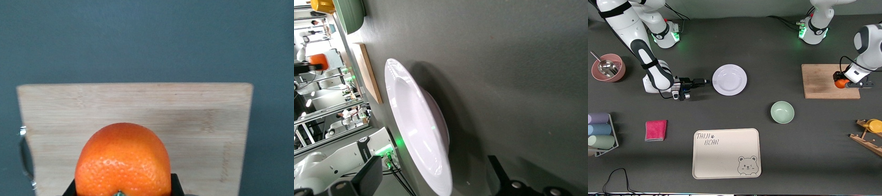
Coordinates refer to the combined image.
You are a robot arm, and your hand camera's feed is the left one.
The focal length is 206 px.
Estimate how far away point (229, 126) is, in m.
0.293
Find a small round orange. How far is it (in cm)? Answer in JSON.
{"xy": [123, 175], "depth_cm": 11.8}
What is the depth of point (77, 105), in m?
0.295
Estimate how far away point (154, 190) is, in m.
0.121
